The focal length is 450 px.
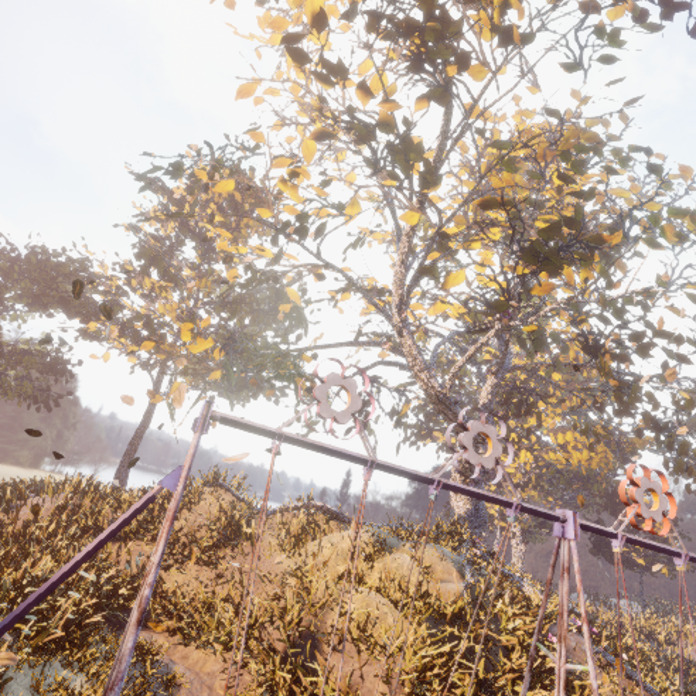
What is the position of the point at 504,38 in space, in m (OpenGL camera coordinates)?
(5.17, 10.32, -14.80)

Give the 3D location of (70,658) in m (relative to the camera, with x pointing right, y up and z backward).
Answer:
(-6.77, -7.49, -11.04)

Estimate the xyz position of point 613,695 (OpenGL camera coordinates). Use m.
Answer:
(8.43, -11.06, -16.08)

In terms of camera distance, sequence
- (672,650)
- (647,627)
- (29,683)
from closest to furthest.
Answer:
(29,683), (672,650), (647,627)

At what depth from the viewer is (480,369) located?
93.9ft

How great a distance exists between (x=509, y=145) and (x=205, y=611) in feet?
62.8

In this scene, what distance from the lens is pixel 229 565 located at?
16.8m

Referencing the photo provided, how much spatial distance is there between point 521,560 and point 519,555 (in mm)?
497

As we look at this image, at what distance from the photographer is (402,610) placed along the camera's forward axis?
13.9 meters

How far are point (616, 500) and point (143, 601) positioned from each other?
56660 mm

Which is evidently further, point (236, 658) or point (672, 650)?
point (672, 650)

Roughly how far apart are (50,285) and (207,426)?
35.6 meters

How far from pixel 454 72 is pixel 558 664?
14.7 m

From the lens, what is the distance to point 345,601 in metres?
14.4

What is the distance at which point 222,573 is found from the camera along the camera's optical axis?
55.9 feet

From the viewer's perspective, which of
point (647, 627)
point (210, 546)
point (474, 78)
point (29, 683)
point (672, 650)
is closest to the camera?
point (29, 683)

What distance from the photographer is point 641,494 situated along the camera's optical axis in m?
8.47

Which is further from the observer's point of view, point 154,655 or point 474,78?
point 474,78

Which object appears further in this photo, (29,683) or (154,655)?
(154,655)

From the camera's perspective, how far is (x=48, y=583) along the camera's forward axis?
491 cm

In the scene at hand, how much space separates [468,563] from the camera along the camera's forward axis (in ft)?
60.4

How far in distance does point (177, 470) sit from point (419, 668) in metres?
10.1

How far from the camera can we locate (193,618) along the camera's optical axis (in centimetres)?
1539
